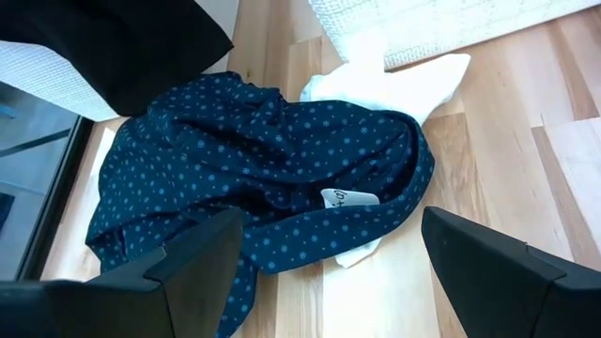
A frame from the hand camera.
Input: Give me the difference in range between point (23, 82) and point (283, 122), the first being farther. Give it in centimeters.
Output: 12.5
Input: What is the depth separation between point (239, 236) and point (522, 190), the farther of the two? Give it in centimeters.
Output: 11.1
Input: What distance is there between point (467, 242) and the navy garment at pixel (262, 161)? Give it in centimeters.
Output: 17.3
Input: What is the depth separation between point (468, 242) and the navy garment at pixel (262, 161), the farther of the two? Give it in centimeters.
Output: 15.3
